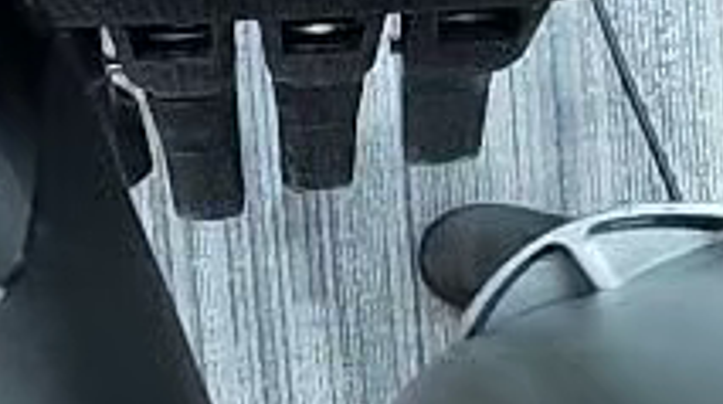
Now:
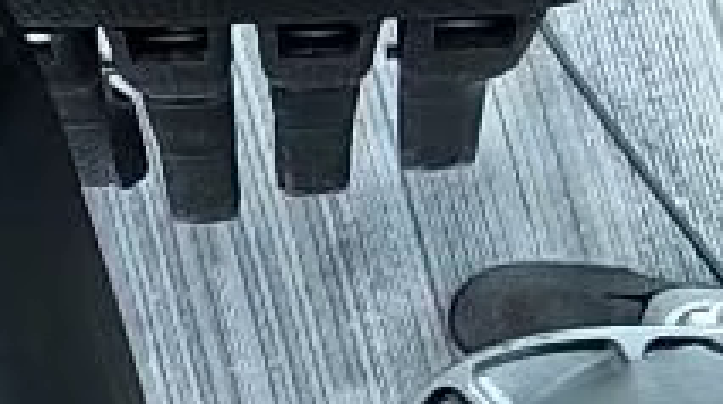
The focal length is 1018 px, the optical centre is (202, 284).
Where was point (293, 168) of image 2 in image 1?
on the gripper
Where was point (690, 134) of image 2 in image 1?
[689, 109]
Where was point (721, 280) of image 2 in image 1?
hidden
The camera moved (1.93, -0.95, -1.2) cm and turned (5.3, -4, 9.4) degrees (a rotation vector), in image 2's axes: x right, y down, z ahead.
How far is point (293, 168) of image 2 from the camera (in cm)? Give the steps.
Same point in image 1: it moves with the camera, so can't triangulate
Estimated depth ≈ 15.5 cm
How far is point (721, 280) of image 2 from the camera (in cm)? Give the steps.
Same point in image 1: hidden, so can't triangulate
Estimated depth ≈ 51.8 cm
